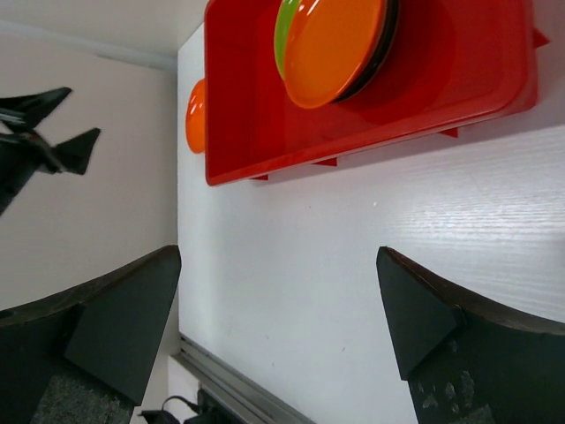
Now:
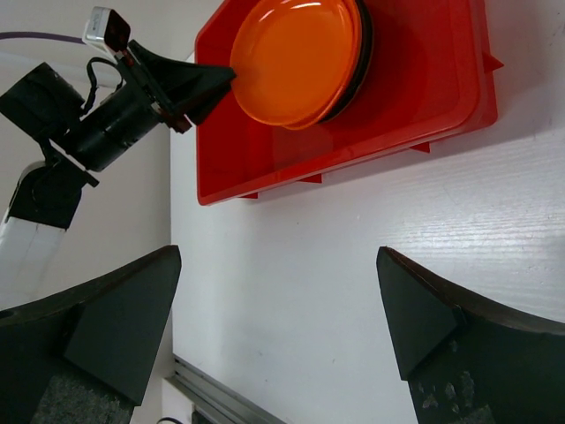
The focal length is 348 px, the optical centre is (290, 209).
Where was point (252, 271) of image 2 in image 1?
[260, 254]
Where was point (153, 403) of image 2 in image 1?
[159, 379]
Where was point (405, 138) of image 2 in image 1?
[436, 122]
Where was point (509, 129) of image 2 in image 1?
[550, 114]
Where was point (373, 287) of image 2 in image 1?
hidden
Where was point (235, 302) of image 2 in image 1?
[242, 285]
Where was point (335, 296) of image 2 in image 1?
[347, 284]
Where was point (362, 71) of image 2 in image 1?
[386, 47]
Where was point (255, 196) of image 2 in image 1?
[265, 178]
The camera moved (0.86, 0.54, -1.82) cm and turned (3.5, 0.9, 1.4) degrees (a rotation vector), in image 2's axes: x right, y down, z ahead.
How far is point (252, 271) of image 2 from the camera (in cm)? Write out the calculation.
Same point in image 1: (260, 254)
Lens distortion: small
Corrected for the turn = (260, 254) rotated by (-3.5, -0.9, -1.4) degrees = (256, 277)
Parallax in y = 277 - 271 = 6 px, too small to triangulate
Depth: about 56.3 cm
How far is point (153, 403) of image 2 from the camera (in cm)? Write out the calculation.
Same point in image 1: (159, 379)
Lens distortion: small
Corrected for the turn = (159, 379) rotated by (-3.5, -0.9, -1.4) degrees = (153, 411)
Parallax in y = 411 - 403 = 8 px, too small to triangulate
Depth: about 85.2 cm
